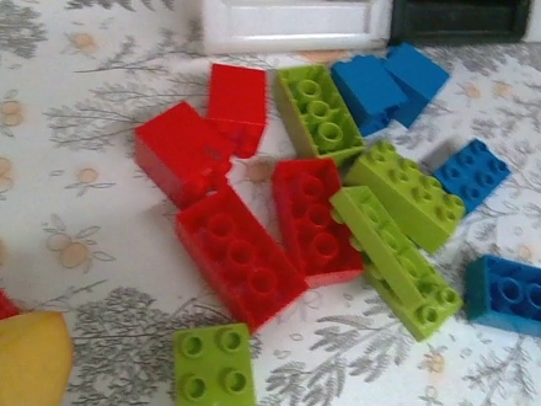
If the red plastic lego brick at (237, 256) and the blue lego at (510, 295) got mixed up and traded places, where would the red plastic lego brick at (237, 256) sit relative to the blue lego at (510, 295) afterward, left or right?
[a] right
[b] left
[a]

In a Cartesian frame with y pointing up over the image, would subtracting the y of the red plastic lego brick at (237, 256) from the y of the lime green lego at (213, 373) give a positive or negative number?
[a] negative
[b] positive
[a]

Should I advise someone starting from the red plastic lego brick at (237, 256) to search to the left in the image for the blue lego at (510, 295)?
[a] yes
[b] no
[b]

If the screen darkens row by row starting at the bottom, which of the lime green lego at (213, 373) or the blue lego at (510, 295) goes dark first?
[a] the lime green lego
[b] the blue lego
[a]

